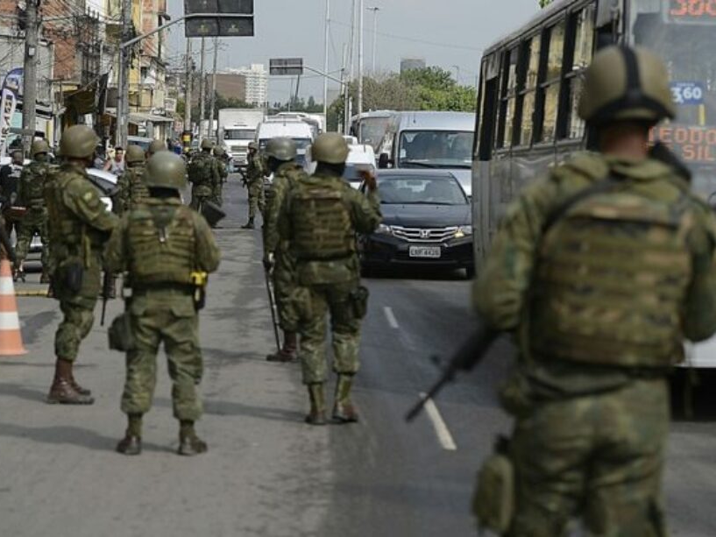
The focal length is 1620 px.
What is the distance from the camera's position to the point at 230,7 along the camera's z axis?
4535 centimetres

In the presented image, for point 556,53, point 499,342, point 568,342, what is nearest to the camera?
point 568,342

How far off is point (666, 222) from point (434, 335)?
447 inches

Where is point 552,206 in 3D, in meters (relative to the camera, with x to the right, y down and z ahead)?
(0.56, -0.18, 4.70)

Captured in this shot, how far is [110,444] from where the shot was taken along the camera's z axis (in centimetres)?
972

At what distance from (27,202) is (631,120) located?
16.1m

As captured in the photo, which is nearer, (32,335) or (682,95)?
(682,95)

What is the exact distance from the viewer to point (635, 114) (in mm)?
4658

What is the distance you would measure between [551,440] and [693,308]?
605mm

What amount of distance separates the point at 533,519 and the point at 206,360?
30.6 feet

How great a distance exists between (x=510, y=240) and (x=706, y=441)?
6.00 metres

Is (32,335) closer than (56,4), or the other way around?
(32,335)

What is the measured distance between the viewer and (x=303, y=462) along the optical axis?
9232 mm

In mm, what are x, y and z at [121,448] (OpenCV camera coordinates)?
(-1372, 1042, 9389)

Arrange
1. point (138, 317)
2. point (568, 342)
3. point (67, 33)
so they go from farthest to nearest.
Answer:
point (67, 33)
point (138, 317)
point (568, 342)

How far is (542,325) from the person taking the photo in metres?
4.73

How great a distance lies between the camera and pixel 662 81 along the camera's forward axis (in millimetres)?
4740

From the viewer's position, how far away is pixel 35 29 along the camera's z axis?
107ft

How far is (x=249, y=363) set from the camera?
13682 mm

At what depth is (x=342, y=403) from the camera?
10.5 metres

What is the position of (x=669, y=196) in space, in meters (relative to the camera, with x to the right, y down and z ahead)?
(0.90, -0.21, 4.71)

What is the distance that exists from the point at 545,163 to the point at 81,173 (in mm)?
3995

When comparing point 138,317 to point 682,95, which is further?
point 682,95
